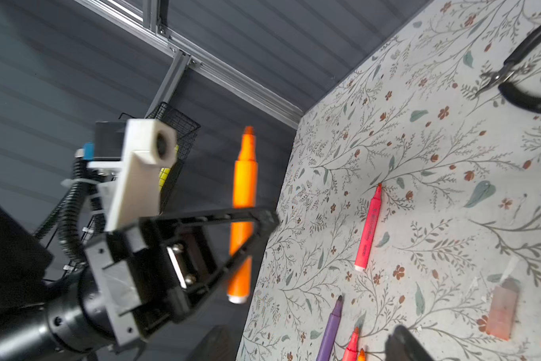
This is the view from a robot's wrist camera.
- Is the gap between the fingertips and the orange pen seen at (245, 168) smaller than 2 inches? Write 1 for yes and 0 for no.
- 0
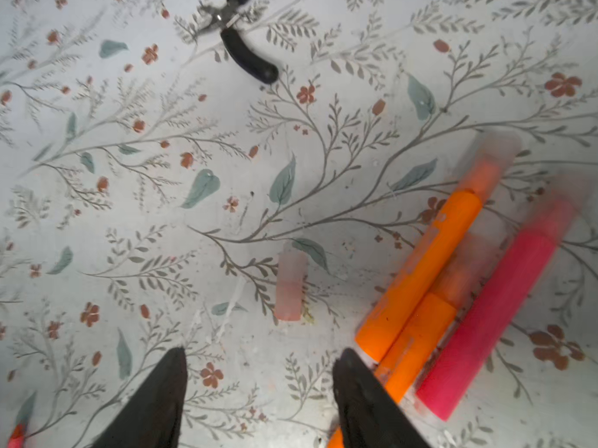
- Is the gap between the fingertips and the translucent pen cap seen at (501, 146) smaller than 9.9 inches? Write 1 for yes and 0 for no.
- 1
